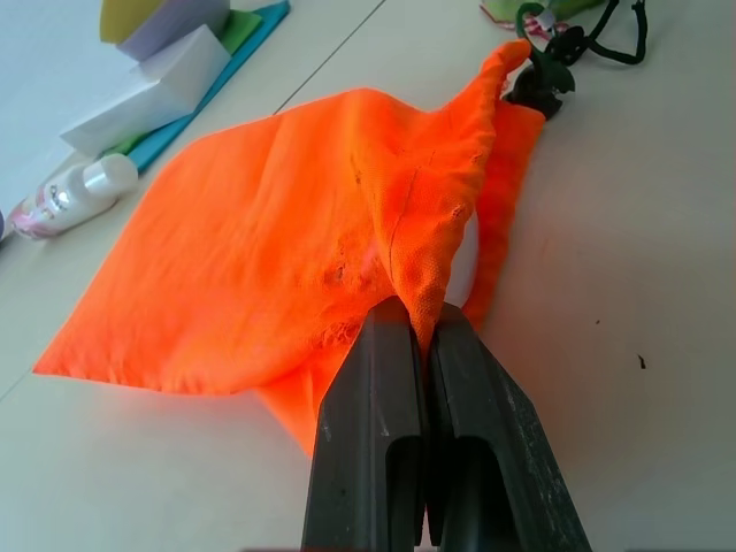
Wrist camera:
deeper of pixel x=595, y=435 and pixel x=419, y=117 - pixel x=419, y=117
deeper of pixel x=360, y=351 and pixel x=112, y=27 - pixel x=112, y=27
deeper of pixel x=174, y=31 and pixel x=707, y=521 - pixel x=174, y=31
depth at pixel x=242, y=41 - 16 in
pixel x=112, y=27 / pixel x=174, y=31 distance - 2 in
